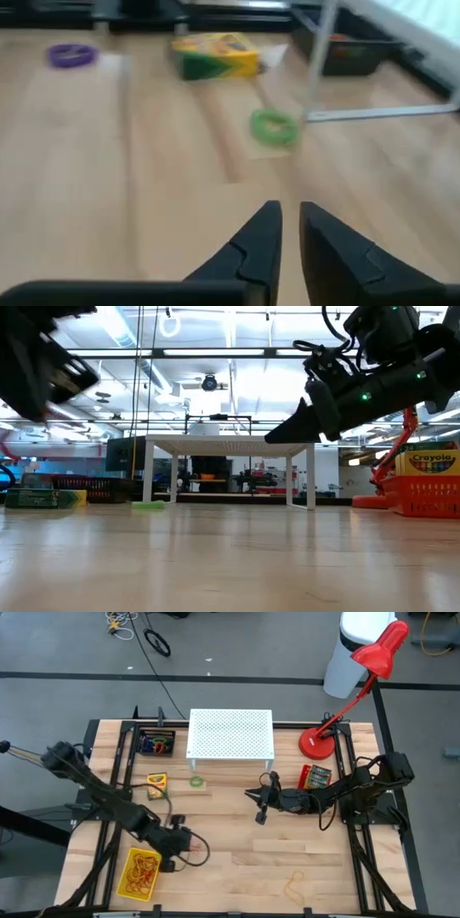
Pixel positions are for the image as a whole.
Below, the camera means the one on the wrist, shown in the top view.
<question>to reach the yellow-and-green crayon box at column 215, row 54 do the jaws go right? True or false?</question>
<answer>false</answer>
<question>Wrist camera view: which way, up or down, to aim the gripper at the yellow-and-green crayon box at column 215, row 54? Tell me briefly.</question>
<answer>Looks like up.</answer>
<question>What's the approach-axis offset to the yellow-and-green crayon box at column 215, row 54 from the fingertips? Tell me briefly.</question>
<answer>Around 31.3 cm to go.</answer>
